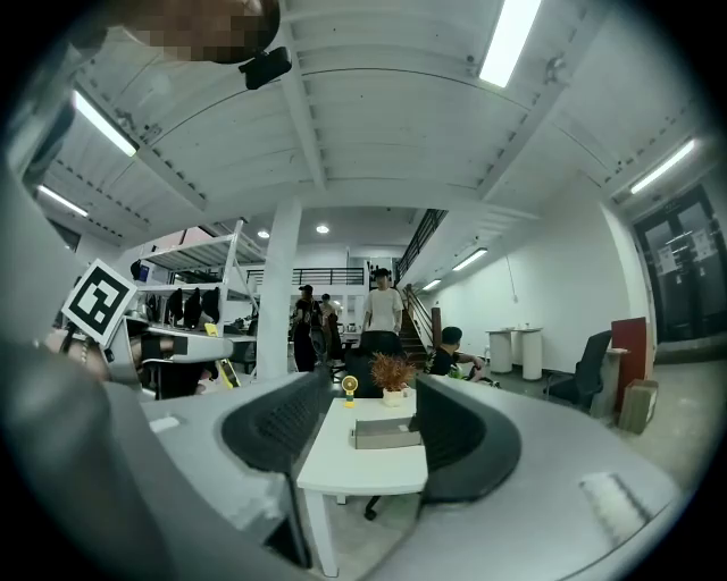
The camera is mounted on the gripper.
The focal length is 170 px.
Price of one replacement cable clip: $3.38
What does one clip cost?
One clip costs $3.38.
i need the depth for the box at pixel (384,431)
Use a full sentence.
The box at pixel (384,431) has a depth from the camera of 52 cm.
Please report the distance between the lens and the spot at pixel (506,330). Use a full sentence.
The distance between the lens and the spot at pixel (506,330) is 239 cm.
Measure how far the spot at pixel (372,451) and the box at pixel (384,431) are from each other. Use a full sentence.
A straight line from the spot at pixel (372,451) to the box at pixel (384,431) would be 12 cm long.
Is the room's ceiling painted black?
No, the ceiling is white.
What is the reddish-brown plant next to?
The plant is next to a small yellow object that looks like a fan.
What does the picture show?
A fisheye view shows a bright white indoor workspace with a table, chairs, several people, a staircase and a black-and-white square marker on the left.
